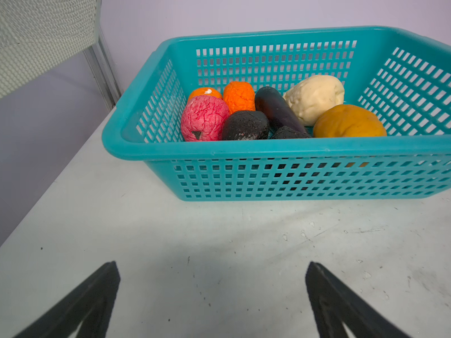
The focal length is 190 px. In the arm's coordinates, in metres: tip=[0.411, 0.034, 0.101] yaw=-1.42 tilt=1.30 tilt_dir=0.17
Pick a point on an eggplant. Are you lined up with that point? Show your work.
Eggplant: at (270, 102)
Where the gripper would land if lowered vertically: (220, 320)
Offset right in the image: about 0.086 m
Offset up in the image: about 0.237 m
Image right, in the arm's axes = (cos(yaw), sin(yaw)) = (cos(-1.42), sin(-1.42)) = (0.150, -0.989)
Image up, in the arm's axes = (-sin(yaw), cos(yaw)) = (0.989, 0.150)
Move = offset right * image right + offset up * image up = 0.086 * (0.150, -0.989) + 0.237 * (0.989, 0.150) = (0.247, -0.050) m
Goal = tip + move = (0.411, 0.034) + (0.247, -0.050) = (0.658, -0.016) m
Length of the move = sqrt(0.247^2 + (-0.050)^2) = 0.252 m
Lined up (within 0.02 m)? 0.252 >= 0.02, so no
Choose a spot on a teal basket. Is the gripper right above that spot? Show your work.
Teal basket: at (409, 78)
Where the gripper would land if lowered vertically: (220, 320)
Offset right in the image: about 0.247 m
Offset up in the image: about 0.206 m
Image right, in the arm's axes = (cos(yaw), sin(yaw)) = (cos(-1.42), sin(-1.42)) = (0.150, -0.989)
Image up, in the arm's axes = (-sin(yaw), cos(yaw)) = (0.989, 0.150)
Move = offset right * image right + offset up * image up = 0.247 * (0.150, -0.989) + 0.206 * (0.989, 0.150) = (0.241, -0.213) m
Goal = tip + move = (0.411, 0.034) + (0.241, -0.213) = (0.652, -0.179) m
Length of the move = sqrt(0.241^2 + (-0.213)^2) = 0.322 m
Lined up (within 0.02 m)? 0.322 >= 0.02, so no
